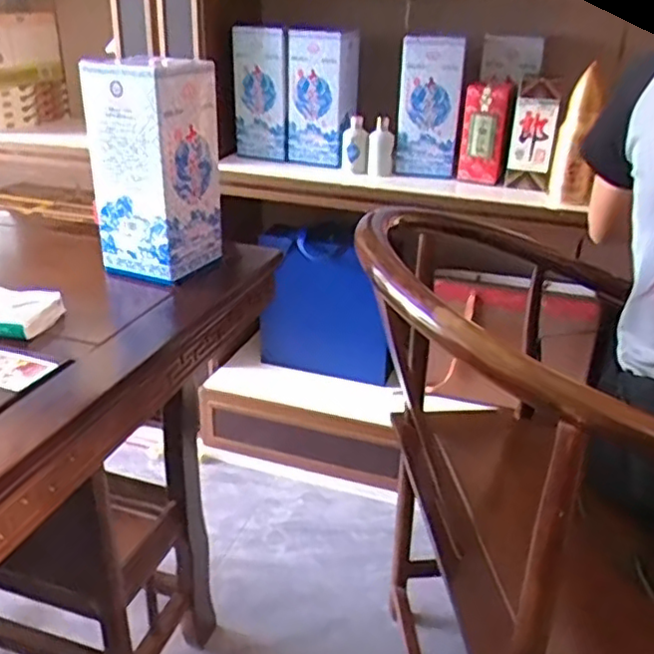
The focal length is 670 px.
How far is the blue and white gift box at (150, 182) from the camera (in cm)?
92.4
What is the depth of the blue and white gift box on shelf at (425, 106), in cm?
144.6
